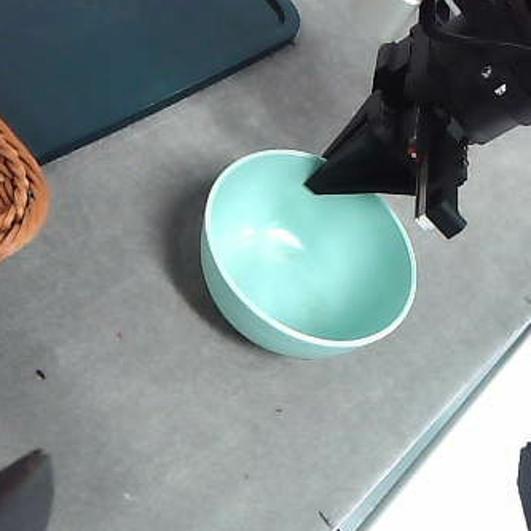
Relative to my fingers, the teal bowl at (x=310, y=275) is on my right.
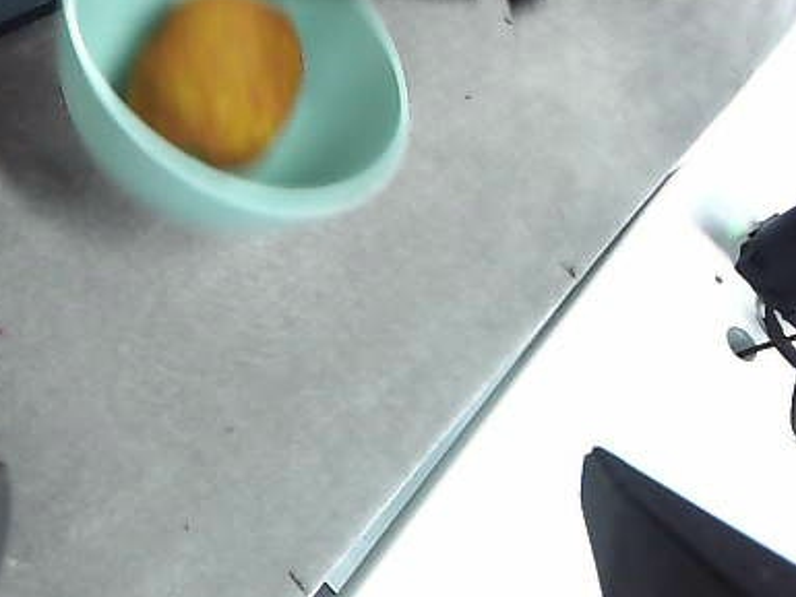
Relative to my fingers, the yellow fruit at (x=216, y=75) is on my left.
